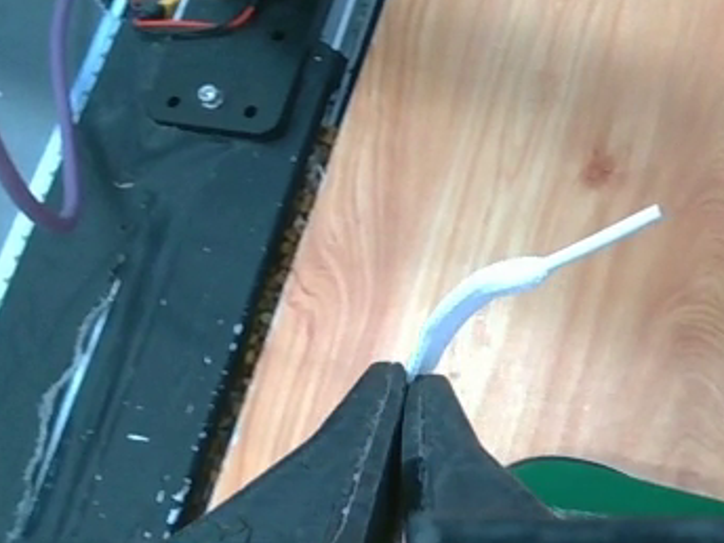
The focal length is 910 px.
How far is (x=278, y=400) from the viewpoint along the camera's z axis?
1.196 ft

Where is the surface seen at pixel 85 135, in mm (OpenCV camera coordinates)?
(-129, -64, 439)

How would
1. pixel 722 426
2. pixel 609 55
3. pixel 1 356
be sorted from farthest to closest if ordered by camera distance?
pixel 1 356, pixel 609 55, pixel 722 426

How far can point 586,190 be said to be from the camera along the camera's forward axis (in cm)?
35.6

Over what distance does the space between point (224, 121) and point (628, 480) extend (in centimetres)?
24.0

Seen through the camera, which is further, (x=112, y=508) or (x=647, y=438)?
(x=112, y=508)

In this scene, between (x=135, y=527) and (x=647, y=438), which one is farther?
(x=135, y=527)

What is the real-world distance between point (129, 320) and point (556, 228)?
0.185 metres

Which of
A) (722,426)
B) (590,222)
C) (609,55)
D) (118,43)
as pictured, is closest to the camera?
(722,426)

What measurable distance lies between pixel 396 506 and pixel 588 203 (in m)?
0.259

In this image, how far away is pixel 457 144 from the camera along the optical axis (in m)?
0.382

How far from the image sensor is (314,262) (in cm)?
38.2

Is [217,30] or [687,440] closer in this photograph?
[687,440]

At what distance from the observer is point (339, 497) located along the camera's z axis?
0.092 m

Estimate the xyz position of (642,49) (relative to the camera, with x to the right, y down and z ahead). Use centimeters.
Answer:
(11.8, -9.3, 37.1)

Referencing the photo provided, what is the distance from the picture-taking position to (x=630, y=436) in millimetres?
317

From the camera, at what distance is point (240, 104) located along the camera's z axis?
41.3cm

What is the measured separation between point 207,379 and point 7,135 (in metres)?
0.174

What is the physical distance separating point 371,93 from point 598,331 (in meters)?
0.150

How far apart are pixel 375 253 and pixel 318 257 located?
0.025 meters

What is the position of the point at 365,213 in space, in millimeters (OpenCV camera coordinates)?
(2, -24, 384)

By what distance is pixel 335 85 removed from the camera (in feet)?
1.373

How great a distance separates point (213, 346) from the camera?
1.255 feet
